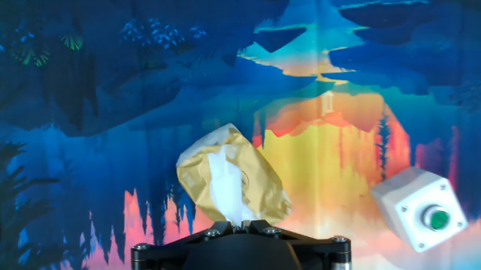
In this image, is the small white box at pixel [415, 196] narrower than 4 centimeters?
No.
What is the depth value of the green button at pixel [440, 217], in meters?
0.390 meters.
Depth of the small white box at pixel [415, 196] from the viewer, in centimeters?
39.7 centimeters.
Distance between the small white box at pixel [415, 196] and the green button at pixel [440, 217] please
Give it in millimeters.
35 millimeters.
